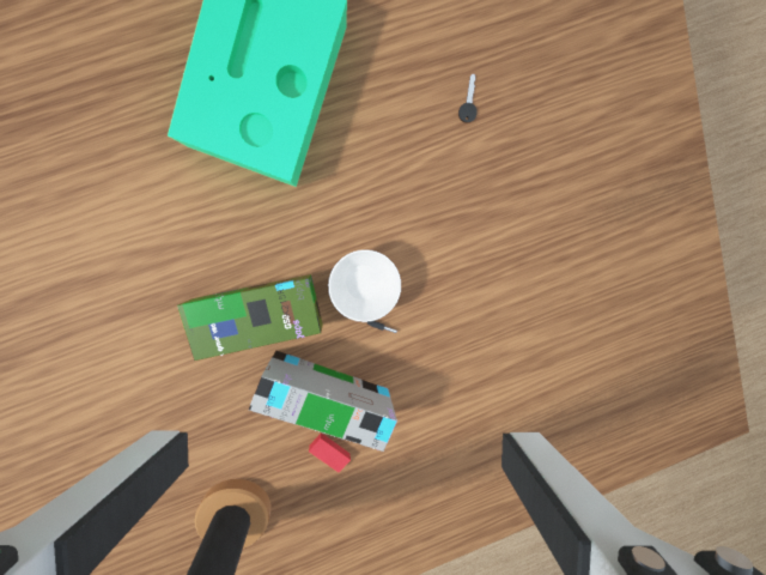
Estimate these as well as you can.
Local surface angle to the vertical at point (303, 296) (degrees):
90 degrees
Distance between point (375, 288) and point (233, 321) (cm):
16.4cm
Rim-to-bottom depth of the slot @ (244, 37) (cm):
1.2cm
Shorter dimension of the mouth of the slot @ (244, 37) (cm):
1.6cm
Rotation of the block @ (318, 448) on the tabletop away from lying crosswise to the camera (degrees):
42 degrees
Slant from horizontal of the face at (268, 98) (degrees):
0 degrees
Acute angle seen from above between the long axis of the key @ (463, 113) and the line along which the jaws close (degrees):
74 degrees
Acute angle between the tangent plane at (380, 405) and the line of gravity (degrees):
0 degrees
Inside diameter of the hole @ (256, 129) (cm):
3.3cm
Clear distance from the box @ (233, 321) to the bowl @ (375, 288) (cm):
1.9cm
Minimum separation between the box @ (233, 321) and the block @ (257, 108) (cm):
10.3cm
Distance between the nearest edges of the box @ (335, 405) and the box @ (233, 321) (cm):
1.9cm
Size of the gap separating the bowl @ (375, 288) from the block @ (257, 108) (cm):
9.5cm
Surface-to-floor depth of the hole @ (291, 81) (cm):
1.7cm
